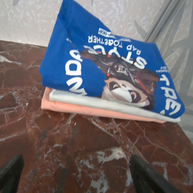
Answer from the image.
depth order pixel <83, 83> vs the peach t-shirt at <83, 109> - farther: The peach t-shirt at <83, 109>
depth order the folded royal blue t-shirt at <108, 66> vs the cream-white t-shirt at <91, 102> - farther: The folded royal blue t-shirt
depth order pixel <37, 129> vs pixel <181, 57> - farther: Pixel <181, 57>
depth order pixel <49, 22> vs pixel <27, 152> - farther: Pixel <49, 22>
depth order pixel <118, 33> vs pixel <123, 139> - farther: Pixel <118, 33>
